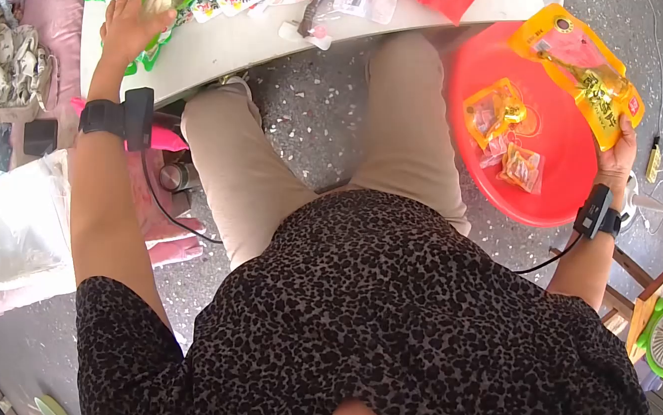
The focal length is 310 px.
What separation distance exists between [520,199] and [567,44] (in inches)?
22.89

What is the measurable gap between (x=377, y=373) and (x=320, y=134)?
0.737m

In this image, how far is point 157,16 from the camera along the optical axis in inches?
10.88

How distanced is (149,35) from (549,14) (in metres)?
0.596

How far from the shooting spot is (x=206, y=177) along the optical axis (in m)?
0.416

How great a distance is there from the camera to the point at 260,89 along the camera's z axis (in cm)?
80.8

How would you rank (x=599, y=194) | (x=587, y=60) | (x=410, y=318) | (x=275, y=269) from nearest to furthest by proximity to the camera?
(x=410, y=318)
(x=275, y=269)
(x=599, y=194)
(x=587, y=60)

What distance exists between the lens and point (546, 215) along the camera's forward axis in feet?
2.658

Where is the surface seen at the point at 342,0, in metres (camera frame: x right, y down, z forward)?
(0.008, -0.260, 0.320)

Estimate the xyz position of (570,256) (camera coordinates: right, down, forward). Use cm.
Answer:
(31.6, 7.2, 31.0)

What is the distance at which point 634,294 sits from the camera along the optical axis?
3.142 feet

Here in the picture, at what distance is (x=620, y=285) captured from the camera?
0.939m

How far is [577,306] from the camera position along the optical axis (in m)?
0.208

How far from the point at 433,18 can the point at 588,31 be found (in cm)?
28.5

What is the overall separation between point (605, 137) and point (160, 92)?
65.0cm

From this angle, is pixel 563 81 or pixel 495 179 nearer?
pixel 563 81

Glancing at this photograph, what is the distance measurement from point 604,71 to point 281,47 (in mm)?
474

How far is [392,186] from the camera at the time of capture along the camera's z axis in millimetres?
424

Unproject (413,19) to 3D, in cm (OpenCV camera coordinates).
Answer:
(10.4, -24.8, 33.7)

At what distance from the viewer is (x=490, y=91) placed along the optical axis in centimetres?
78.1

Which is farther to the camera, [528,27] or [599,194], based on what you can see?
[528,27]

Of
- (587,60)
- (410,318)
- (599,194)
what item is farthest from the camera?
(587,60)

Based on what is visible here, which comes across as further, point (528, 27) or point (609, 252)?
point (528, 27)
